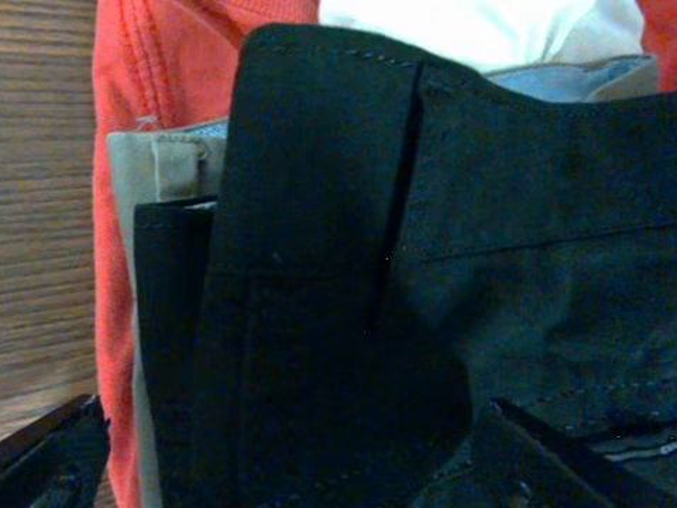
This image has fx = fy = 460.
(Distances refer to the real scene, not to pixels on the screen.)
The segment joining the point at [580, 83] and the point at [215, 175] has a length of 13.7 centimetres.
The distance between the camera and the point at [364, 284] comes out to 9.1 centimetres.
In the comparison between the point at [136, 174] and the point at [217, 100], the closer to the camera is the point at [136, 174].
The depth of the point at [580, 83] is 16.8 centimetres.
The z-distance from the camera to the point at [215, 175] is 10.1 centimetres.
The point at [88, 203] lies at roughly 11.2 centimetres from the camera.
